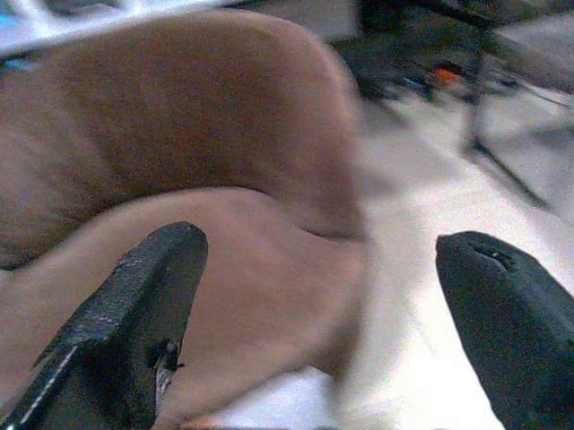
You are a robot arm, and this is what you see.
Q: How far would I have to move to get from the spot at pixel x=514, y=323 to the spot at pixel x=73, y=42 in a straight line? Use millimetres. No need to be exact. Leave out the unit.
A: 993
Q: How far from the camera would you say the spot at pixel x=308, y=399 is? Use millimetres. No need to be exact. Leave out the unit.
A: 492
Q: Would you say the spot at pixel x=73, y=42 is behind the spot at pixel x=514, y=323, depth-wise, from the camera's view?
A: Yep
